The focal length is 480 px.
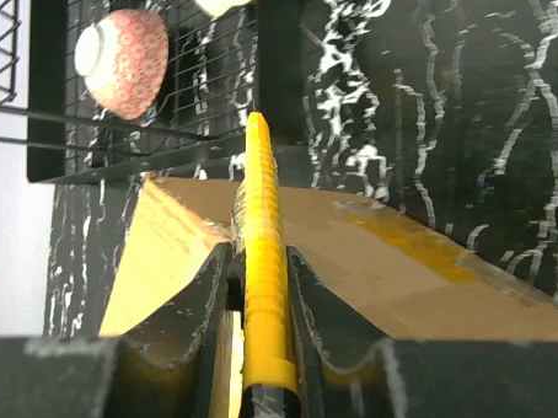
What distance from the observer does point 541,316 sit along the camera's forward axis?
233mm

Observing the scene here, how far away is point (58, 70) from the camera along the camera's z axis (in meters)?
0.62

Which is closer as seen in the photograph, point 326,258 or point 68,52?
point 326,258

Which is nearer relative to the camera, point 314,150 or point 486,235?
point 486,235

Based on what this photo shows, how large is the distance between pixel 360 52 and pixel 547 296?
0.661ft

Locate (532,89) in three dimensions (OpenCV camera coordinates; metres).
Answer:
(0.143, -0.067, 0.271)

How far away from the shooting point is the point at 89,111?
62.7 cm

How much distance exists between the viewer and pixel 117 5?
23.35 inches

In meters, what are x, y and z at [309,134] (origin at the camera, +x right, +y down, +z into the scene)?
(0.024, -0.059, 0.379)

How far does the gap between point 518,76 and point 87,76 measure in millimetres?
384

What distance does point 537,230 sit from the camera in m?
0.27

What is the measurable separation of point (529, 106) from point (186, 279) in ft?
0.70

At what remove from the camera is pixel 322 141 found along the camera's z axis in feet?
1.21

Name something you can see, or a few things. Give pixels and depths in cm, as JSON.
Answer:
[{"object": "thin yellow cutter", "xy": [264, 199], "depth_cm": 12.6}]

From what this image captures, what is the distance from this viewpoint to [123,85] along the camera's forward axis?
18.05 inches

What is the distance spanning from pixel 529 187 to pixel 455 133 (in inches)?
2.14

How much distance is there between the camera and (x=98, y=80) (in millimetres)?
461

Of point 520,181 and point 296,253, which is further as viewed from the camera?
point 520,181
